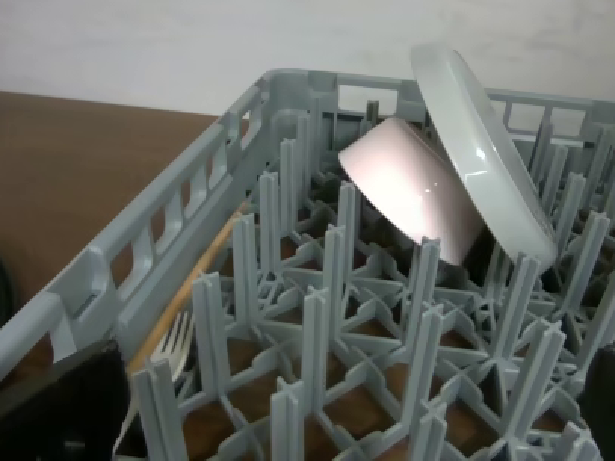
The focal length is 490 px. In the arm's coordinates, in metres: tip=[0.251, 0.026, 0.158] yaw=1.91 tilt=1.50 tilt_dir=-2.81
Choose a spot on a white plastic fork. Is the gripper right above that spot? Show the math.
White plastic fork: at (177, 345)
Where the gripper would land: below the image
Error right in the image ≈ -0.095 m
Error up in the image ≈ 0.133 m
Image right, in the arm's axes = (cos(yaw), sin(yaw)) = (cos(1.91), sin(1.91)) = (-0.333, 0.943)
Image up, in the arm's axes = (-sin(yaw), cos(yaw)) = (-0.943, -0.333)
Move = error right × image right + error up × image up = -0.095 × (-0.333, 0.943) + 0.133 × (-0.943, -0.333) = (-0.094, -0.134) m
Target = tip + move = (0.251, 0.026) + (-0.094, -0.134) = (0.157, -0.108) m
Distance to move = √((-0.094)² + (-0.134)²) = 0.164 m
Lined up (within 0.02 m)? 0.164 ≥ 0.02, so no
